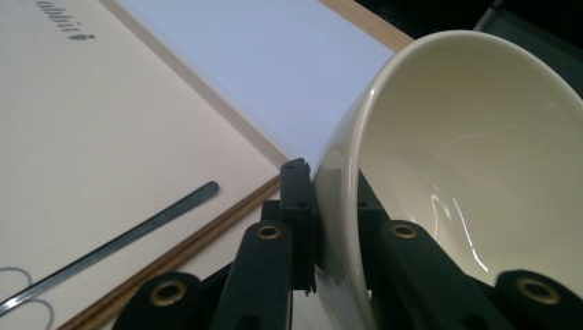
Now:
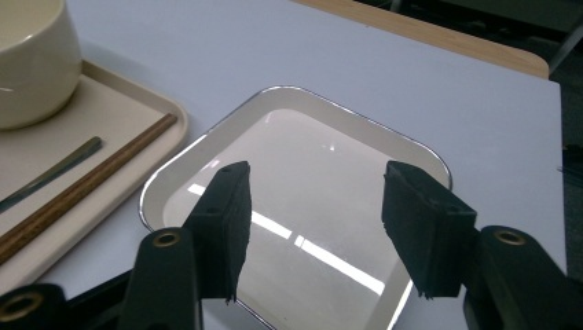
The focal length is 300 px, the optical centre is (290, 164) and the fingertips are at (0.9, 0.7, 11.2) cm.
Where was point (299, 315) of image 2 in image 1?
out of view
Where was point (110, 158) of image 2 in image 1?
[226, 213]
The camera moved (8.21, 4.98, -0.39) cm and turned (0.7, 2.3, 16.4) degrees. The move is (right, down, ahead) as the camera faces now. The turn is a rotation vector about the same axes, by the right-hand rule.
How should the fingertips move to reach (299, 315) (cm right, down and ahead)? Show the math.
Same point in image 1: out of view, so can't triangulate
Estimated depth ~ 15.2 cm
Right of the camera = (x - centre x) * depth / focal length = (299 - 290) * 15.2 / 300 = 0.5 cm
Down from the camera = (y - centre y) * depth / focal length = (315 - 164) * 15.2 / 300 = 7.7 cm
Offset = (right, down, depth) - fingertips = (0.5, 7.7, 15.2) - (0.9, 0.7, 11.2) = (-0.4, 7.0, 4.0) cm
Would the fingertips close on that exact spot? no
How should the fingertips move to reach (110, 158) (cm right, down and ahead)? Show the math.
Same point in image 1: (226, 213)
Lens distortion: small
Corrected for the turn = (226, 213) rotated by (-0.7, -2.3, -16.4) degrees = (231, 235)
Disparity in x = 231 - 110 = 121 px
Pixels from centre = 231 - 290 = -59 px
Depth = (focal length * move right - pixels from centre * move ahead) / disparity = (300 * 8.21 - (-59) * (-0.39)) / 121 = (2463 - 23.01) / 121 = 2439.99 / 121 = 20.2 cm
Right of the camera = (x - centre x) * depth / focal length = (110 - 290) * 20.2 / 300 = -12.1 cm
Down from the camera = (y - centre y) * depth / focal length = (158 - 164) * 20.2 / 300 = -0.4 cm
Offset = (right, down, depth) - fingertips = (-12.1, -0.4, 20.2) - (0.9, 0.7, 11.2) = (-13.0, -1.1, 9.0) cm
Would the fingertips close on that exact spot? no
